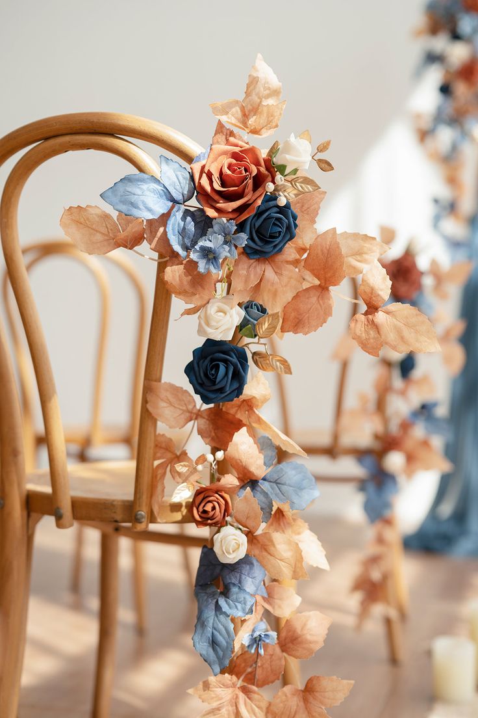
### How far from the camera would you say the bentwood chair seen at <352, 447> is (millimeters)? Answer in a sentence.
The z-distance from the camera to the bentwood chair seen at <352, 447> is 2208 mm.

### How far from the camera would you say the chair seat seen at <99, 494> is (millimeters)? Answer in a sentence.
The z-distance from the camera to the chair seat seen at <99, 494> is 1507 mm.

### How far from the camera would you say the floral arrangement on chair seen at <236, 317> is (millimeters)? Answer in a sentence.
The z-distance from the camera to the floral arrangement on chair seen at <236, 317> is 1319 mm.

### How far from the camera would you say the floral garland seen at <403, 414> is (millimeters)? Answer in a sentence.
The z-distance from the camera to the floral garland seen at <403, 414> is 2234 mm.

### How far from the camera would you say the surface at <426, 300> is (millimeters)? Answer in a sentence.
The z-distance from the camera to the surface at <426, 300> is 2164 mm.

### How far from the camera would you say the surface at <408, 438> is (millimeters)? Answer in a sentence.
The z-distance from the camera to the surface at <408, 438> is 2143 mm.

